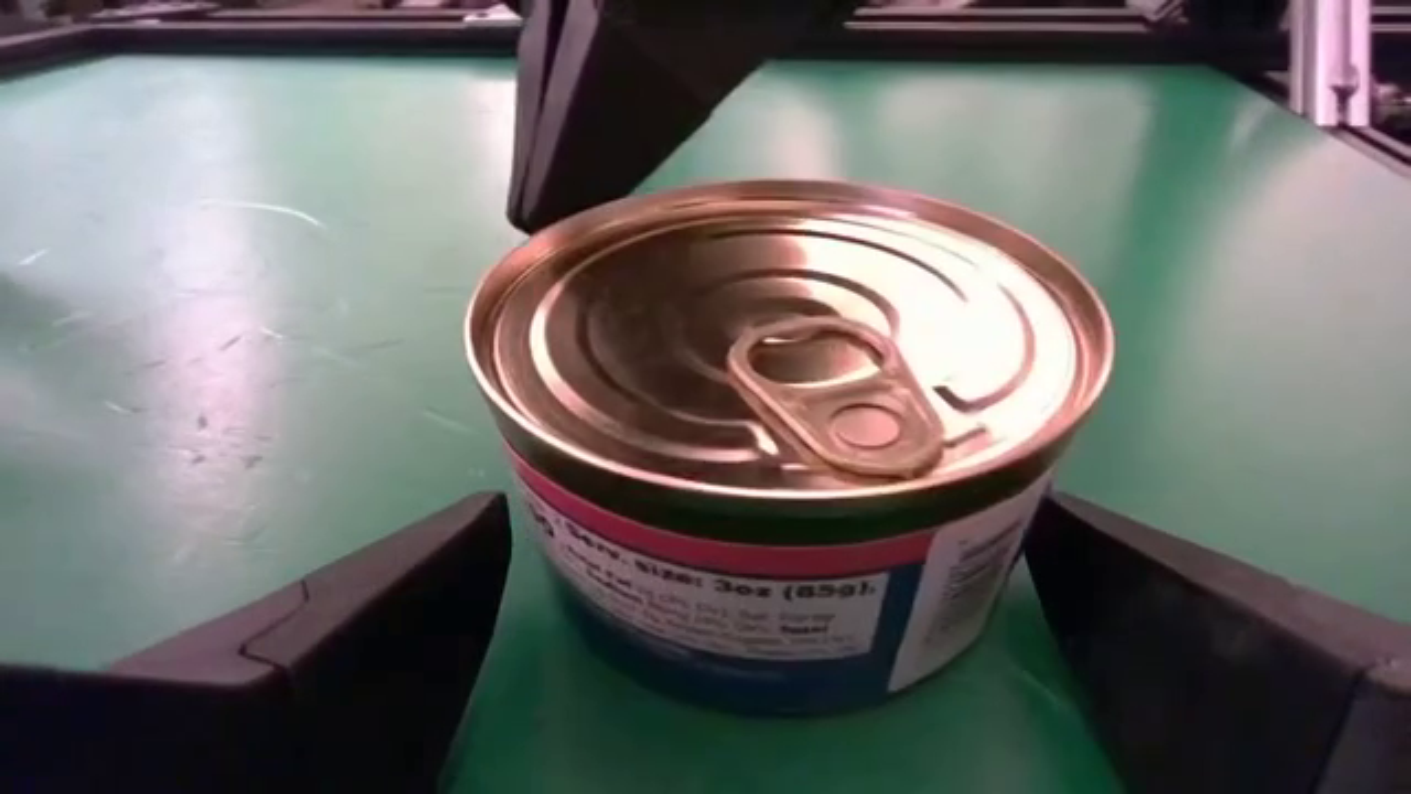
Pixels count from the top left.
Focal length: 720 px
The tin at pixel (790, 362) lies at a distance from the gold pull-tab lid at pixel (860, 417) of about 1.3 centimeters.
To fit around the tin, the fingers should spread 6.1 centimeters.
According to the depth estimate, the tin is 8.8 centimeters from the camera.
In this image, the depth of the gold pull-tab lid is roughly 7.9 centimeters.
